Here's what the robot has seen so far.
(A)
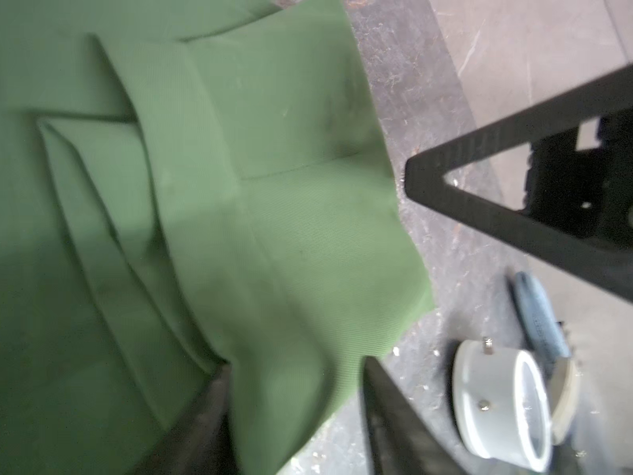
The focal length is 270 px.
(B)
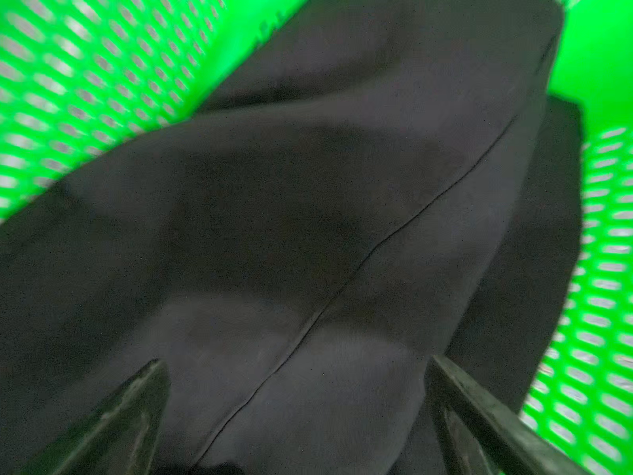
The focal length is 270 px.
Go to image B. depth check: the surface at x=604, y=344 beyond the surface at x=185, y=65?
no
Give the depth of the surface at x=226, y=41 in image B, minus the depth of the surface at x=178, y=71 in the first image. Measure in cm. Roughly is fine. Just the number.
4
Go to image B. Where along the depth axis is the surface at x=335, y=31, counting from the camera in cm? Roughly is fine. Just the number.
14
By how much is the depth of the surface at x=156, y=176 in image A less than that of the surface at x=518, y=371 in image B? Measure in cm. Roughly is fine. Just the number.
3
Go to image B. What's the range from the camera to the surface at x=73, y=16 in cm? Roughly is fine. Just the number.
9
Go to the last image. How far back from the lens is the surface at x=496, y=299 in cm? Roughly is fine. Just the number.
14
